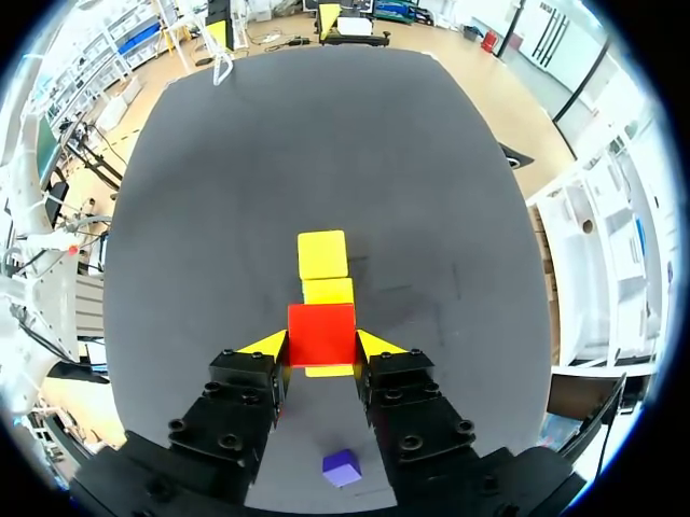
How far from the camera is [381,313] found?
8.59 inches

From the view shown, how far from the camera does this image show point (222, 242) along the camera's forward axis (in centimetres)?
23.9

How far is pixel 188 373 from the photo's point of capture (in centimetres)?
19.6

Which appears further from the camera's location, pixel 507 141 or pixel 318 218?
pixel 507 141

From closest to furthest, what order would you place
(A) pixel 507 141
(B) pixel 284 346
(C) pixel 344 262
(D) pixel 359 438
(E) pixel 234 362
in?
(E) pixel 234 362
(B) pixel 284 346
(C) pixel 344 262
(D) pixel 359 438
(A) pixel 507 141

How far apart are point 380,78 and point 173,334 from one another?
51.8 centimetres

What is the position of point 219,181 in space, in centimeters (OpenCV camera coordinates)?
(-14.4, -9.0, 26.2)

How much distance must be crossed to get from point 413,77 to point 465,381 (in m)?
0.516

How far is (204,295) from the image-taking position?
0.222m

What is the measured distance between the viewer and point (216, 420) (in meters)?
0.047

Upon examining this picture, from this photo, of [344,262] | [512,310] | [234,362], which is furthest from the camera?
[512,310]

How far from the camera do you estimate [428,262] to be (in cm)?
23.2

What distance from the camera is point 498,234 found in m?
0.241

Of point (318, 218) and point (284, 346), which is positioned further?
point (318, 218)

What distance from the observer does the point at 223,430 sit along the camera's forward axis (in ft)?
0.145

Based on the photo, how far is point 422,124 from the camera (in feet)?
0.956

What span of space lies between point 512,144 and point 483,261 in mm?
1774

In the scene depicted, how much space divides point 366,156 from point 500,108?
2159mm

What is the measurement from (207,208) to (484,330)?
364 mm

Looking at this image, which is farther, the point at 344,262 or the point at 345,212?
the point at 345,212

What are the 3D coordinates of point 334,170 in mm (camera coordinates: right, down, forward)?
(5, -97, 264)

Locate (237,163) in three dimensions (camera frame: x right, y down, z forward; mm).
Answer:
(-123, -117, 269)

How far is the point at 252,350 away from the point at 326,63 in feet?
1.616
